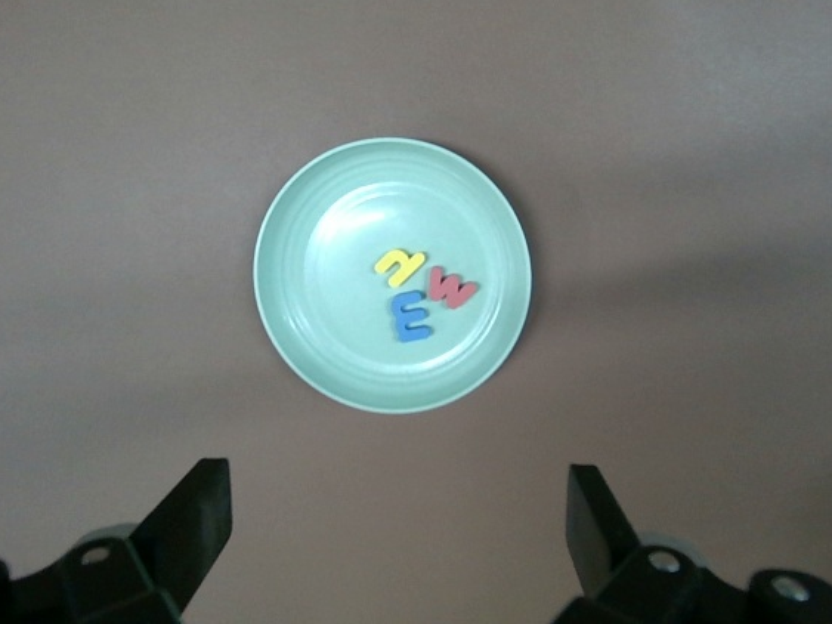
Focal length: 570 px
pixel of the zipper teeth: No zipper teeth visible
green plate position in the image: (299, 210)
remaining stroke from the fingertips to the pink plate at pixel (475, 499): Not visible
